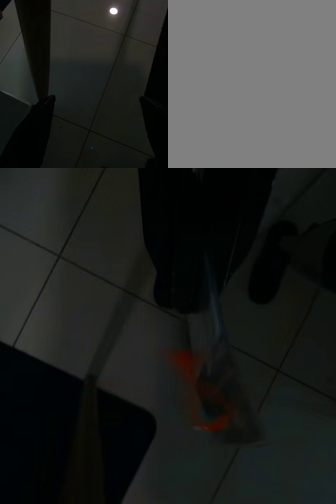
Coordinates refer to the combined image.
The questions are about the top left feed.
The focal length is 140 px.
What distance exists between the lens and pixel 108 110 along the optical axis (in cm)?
74.2

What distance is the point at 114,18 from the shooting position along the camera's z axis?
0.946 m

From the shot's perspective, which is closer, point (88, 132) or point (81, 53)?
point (88, 132)

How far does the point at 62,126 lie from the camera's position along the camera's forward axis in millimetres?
707

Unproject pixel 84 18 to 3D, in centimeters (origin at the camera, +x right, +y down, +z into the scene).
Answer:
(0.4, -44.4, 95.0)

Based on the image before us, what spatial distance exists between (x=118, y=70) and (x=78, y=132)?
415 millimetres

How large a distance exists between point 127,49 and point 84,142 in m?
0.597

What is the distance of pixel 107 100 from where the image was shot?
0.762 meters

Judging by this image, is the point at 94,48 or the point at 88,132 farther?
the point at 94,48

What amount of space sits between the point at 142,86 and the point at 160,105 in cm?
75.2

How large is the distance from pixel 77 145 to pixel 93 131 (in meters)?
0.107

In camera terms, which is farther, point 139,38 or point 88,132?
point 139,38

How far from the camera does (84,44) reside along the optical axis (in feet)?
2.898

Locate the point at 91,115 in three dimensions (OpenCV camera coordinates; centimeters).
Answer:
(4.0, 16.4, 73.5)

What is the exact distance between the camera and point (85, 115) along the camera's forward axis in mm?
735

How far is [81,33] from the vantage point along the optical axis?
0.911 meters

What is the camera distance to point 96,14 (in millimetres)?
959
